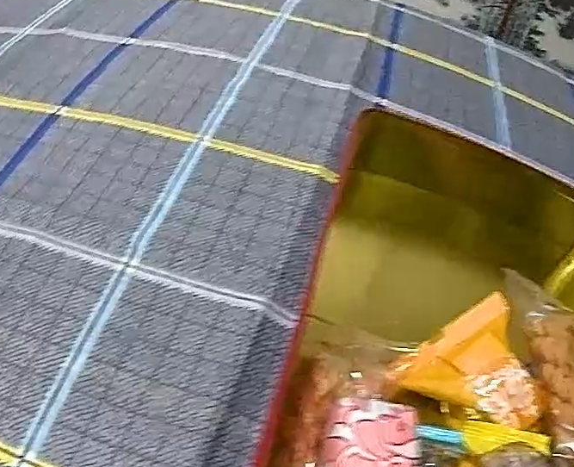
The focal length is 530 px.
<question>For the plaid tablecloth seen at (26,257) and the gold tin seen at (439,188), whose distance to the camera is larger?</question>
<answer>gold tin</answer>
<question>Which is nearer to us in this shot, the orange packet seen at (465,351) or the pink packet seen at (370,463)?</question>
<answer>pink packet</answer>
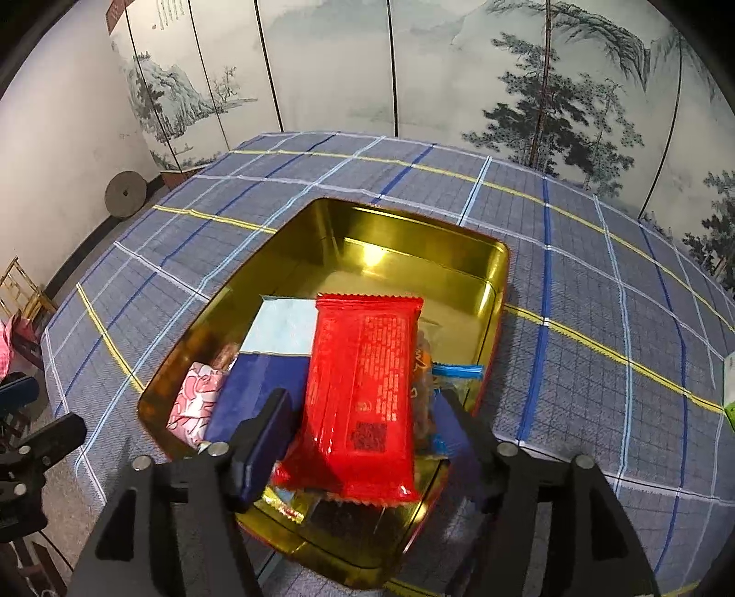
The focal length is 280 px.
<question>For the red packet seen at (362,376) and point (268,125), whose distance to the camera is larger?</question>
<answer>point (268,125)</answer>
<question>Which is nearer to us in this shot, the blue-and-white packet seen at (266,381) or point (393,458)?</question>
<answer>point (393,458)</answer>
